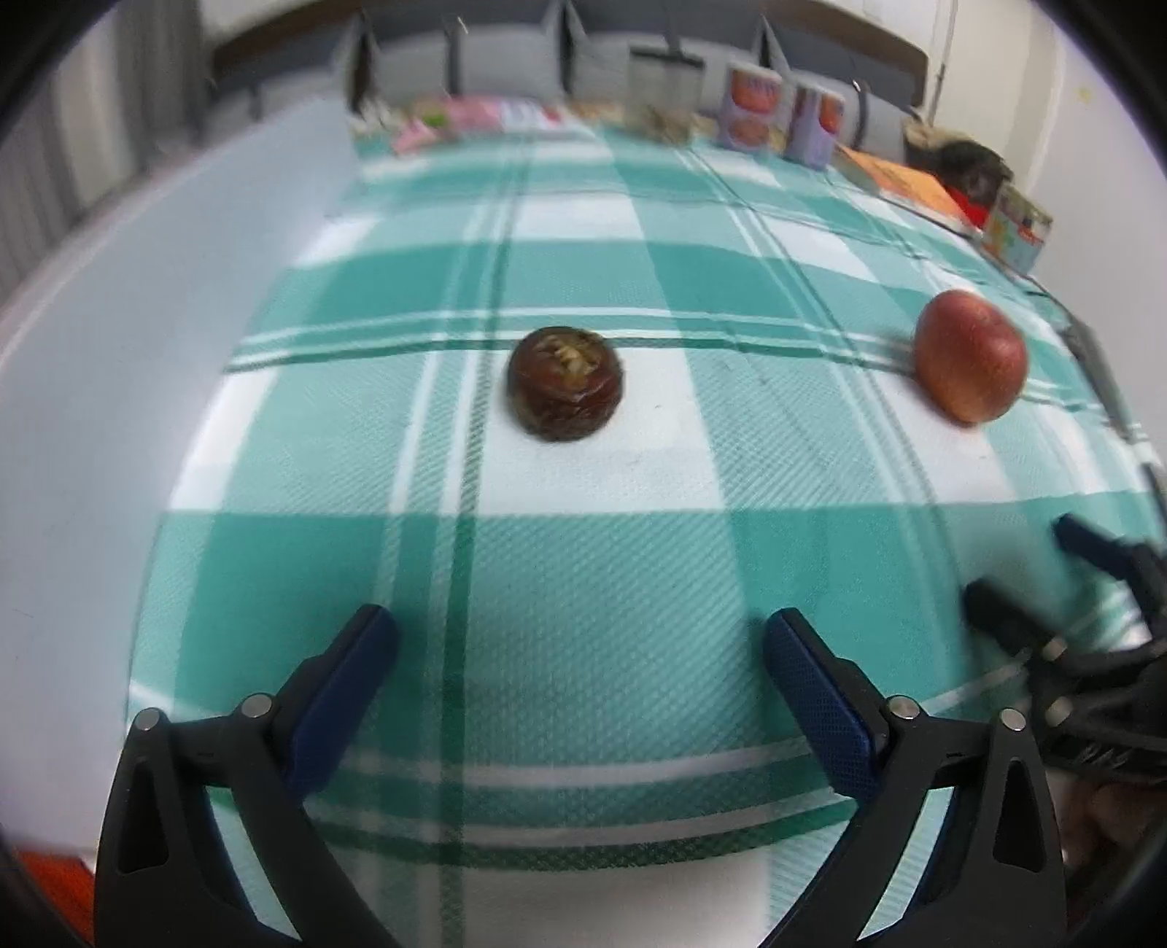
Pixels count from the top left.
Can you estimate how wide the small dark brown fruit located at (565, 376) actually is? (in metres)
My estimate is 0.037 metres.
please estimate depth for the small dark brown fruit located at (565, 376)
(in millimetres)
I'd say 137 millimetres.
